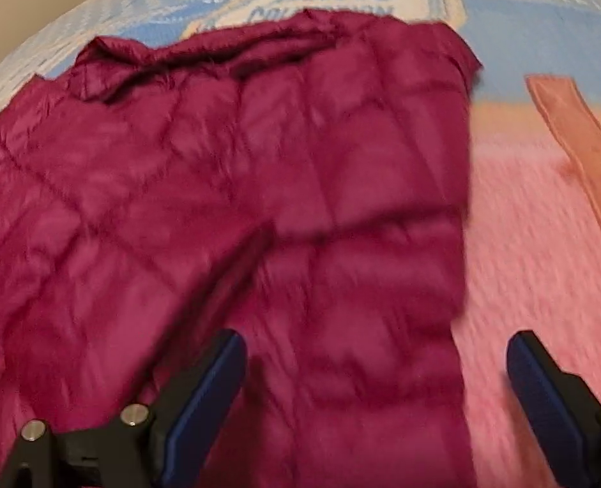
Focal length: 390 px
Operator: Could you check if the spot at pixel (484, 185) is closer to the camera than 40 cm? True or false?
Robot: True.
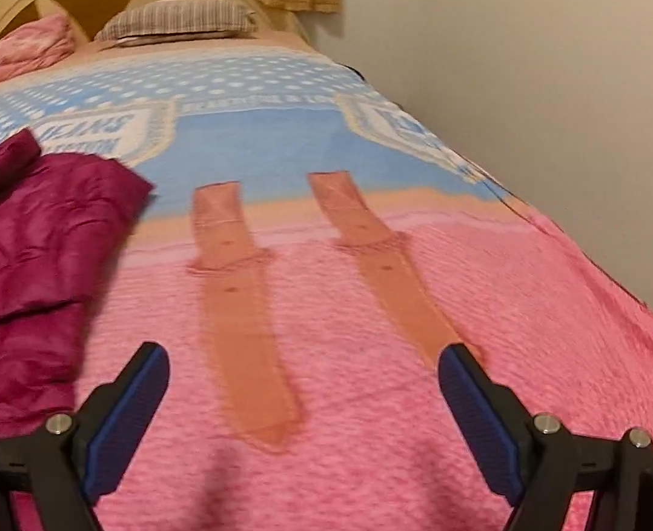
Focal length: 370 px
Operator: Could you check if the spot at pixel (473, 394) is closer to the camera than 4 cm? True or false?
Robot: False.
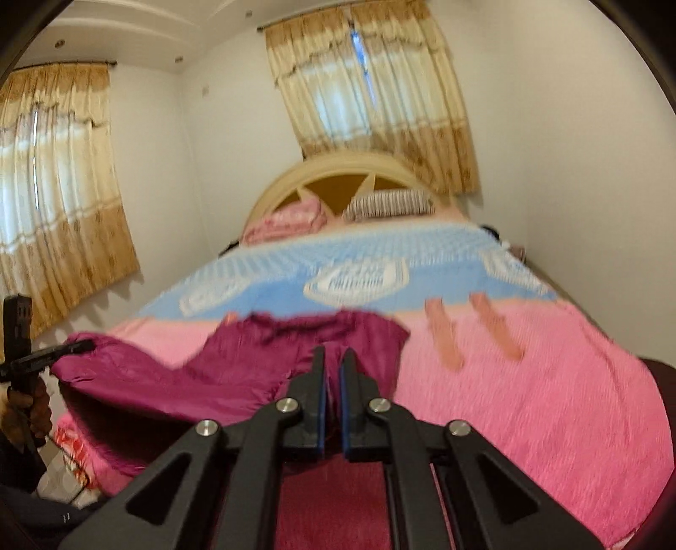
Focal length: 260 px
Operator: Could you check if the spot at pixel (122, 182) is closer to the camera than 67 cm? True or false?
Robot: False.
